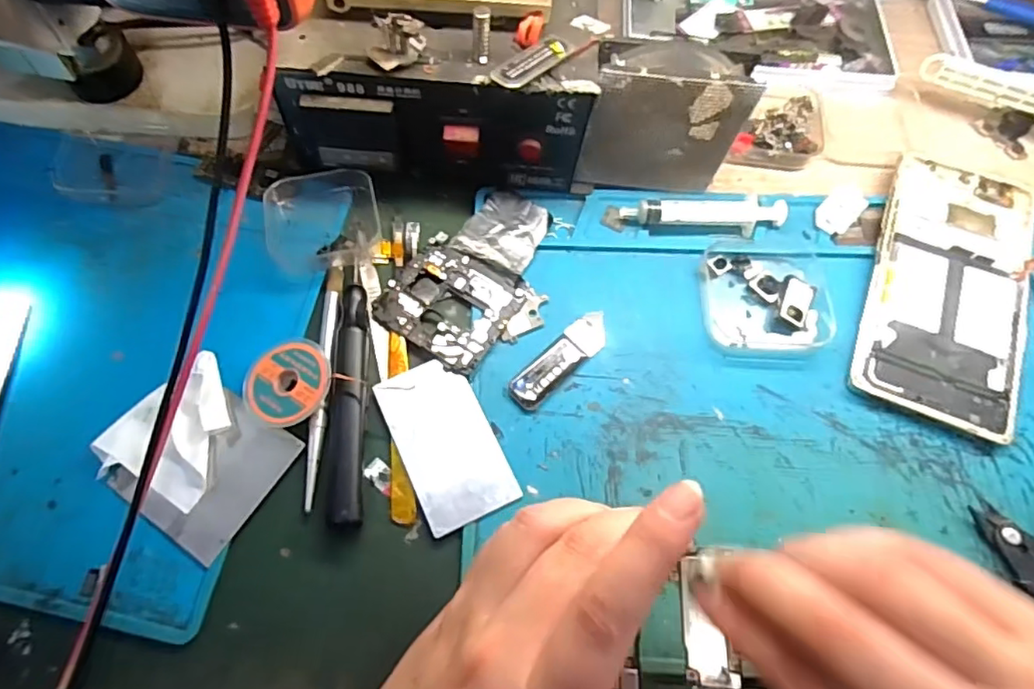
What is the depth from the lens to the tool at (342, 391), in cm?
30.5
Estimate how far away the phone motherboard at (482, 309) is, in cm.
32.6
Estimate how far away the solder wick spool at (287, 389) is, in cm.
30.2
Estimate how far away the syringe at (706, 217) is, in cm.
34.5
